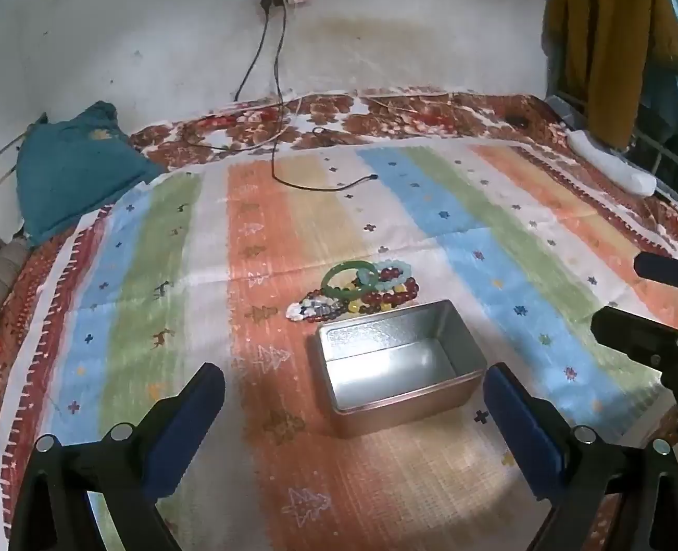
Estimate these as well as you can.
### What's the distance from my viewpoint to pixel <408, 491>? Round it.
That's 23 cm.

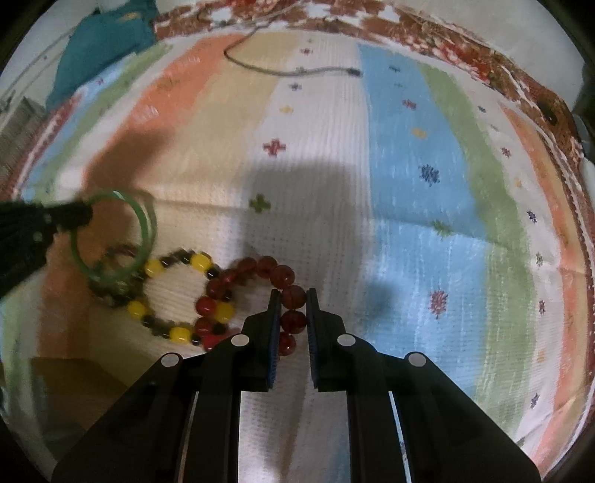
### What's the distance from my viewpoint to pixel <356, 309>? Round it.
That's 14 cm.

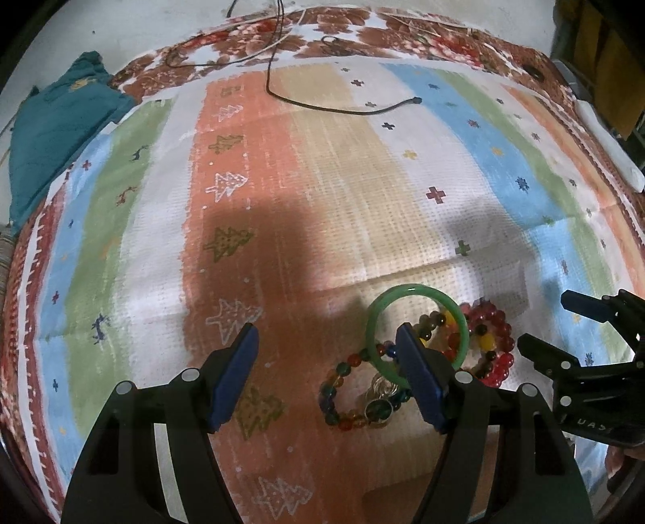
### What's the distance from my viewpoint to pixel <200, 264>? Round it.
That's 18 cm.

